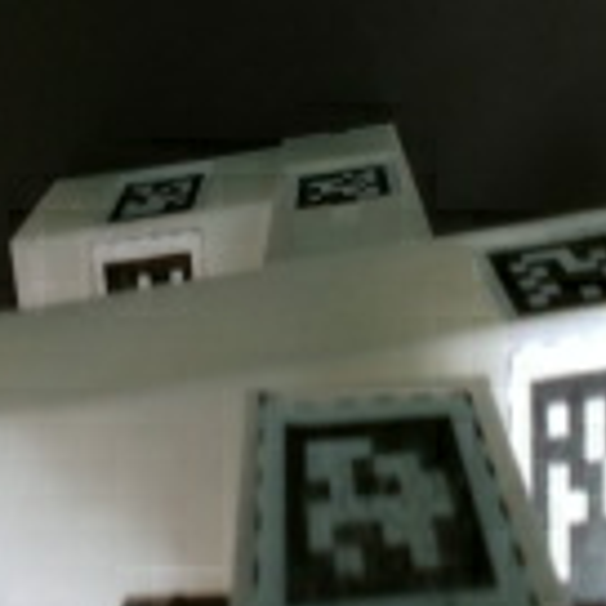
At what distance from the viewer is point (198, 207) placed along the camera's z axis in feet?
0.548

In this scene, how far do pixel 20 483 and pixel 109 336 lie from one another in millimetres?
18

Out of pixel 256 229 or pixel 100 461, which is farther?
pixel 256 229

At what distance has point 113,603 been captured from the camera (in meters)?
0.099

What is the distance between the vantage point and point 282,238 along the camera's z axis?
0.441 feet

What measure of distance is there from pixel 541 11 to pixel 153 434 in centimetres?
13.1

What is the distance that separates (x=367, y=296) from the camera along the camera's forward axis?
106 millimetres

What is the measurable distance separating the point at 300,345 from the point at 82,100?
0.113m

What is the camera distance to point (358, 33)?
0.604ft

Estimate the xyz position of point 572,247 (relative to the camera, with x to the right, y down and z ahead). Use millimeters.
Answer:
(43, -5, 109)

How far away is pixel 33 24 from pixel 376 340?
128mm

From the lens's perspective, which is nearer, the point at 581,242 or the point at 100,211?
the point at 581,242

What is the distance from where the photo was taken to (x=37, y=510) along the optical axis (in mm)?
97

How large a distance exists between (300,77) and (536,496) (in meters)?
0.108

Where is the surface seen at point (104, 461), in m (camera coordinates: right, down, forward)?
(-0.027, 0.012, 0.096)

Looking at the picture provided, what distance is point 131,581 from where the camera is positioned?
3.88 inches

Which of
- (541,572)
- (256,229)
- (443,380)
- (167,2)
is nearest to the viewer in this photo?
(541,572)

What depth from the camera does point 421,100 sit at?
0.187 meters

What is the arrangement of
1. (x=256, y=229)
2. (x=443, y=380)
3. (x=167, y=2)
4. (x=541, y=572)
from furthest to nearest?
(x=167, y=2)
(x=256, y=229)
(x=443, y=380)
(x=541, y=572)

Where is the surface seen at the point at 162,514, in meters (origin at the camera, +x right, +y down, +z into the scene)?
(-0.019, 0.016, 0.097)

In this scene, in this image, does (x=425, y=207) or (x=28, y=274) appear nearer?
(x=28, y=274)

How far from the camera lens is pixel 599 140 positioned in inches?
7.38
